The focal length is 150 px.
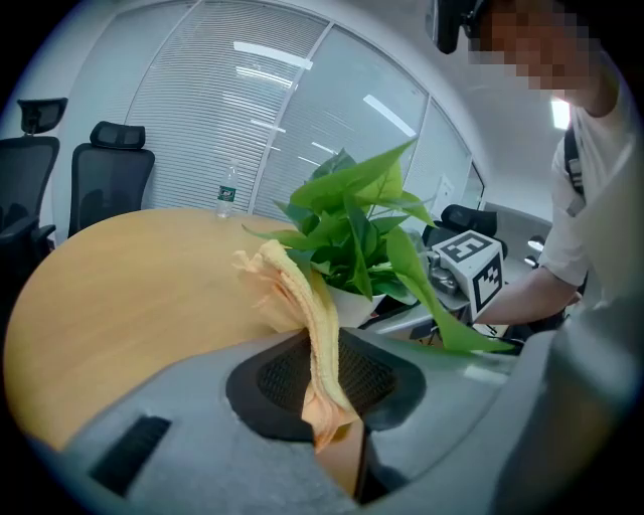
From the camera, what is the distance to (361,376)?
0.070 meters

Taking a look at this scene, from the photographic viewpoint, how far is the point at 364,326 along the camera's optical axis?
0.138 meters

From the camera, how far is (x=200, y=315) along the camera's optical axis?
0.143 meters

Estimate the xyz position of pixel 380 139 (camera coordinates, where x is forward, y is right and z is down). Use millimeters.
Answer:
(984, 455, -909)

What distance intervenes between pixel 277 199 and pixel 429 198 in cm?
152.3

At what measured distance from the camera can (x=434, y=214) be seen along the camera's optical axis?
1488 millimetres

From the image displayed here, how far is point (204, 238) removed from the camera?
0.321m

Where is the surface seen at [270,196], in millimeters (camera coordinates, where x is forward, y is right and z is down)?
(902, -336, -368)

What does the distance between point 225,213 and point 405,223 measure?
58.33 inches

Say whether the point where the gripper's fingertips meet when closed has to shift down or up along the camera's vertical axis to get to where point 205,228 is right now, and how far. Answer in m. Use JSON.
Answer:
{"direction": "up", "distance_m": 0.128}

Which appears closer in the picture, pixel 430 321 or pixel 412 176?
pixel 430 321

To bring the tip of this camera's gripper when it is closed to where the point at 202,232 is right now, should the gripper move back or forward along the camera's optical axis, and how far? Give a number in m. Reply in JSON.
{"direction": "forward", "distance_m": 0.236}

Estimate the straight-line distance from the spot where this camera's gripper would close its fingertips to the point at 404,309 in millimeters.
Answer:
84

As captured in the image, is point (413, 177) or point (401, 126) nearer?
point (401, 126)

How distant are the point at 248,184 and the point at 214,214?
0.393m

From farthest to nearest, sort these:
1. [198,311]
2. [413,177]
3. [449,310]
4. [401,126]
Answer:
1. [413,177]
2. [401,126]
3. [198,311]
4. [449,310]

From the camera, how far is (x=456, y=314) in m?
0.124

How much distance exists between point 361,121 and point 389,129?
10.91 inches

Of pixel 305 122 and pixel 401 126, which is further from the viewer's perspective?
pixel 401 126

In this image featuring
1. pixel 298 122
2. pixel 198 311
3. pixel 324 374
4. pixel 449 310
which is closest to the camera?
pixel 324 374

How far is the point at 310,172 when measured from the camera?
92.6 centimetres

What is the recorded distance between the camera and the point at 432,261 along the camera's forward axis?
0.557 ft

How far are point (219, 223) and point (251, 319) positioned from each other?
43.4 cm

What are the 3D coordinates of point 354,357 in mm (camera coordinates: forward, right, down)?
(78, 18, 60)

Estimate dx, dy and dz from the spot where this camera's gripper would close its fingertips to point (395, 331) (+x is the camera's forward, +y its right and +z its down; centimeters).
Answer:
(1.7, 6.1, 2.0)

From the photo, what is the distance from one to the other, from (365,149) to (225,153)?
37.66 inches

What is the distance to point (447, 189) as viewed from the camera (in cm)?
143.8
